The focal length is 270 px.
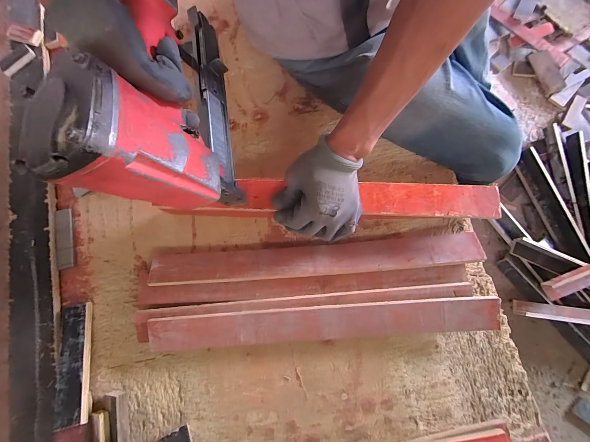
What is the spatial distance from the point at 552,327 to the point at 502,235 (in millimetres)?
368

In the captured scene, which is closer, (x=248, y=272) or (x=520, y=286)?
(x=248, y=272)

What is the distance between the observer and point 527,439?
0.398 metres

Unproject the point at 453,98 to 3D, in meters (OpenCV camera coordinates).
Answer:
(0.237, -0.183, 0.404)

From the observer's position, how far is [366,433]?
390mm

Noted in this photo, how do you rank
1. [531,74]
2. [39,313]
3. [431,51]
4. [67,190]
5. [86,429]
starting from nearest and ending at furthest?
[431,51] → [86,429] → [39,313] → [67,190] → [531,74]

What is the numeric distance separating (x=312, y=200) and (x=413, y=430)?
36.5 centimetres

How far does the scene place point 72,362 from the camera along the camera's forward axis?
0.399 m

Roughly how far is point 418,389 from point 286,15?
56.0cm

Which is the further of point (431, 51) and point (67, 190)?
point (67, 190)

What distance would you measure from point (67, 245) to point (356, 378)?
1.702 ft

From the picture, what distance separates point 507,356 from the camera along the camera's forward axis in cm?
41.5

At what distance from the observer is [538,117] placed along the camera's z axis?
3.822 feet

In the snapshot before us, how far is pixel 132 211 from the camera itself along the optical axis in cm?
47.1

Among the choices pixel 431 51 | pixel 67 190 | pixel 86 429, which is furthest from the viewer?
pixel 67 190

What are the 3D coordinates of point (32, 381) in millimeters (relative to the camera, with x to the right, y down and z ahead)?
(-406, 248, 420)

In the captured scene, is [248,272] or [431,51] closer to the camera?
[431,51]

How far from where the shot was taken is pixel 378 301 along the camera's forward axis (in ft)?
1.327

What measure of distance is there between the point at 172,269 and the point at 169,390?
184mm

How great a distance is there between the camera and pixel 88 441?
1.255 feet

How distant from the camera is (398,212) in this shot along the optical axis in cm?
39.4

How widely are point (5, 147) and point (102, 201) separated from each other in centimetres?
22.0

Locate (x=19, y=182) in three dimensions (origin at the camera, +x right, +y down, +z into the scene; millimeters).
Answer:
(-487, -68, 480)
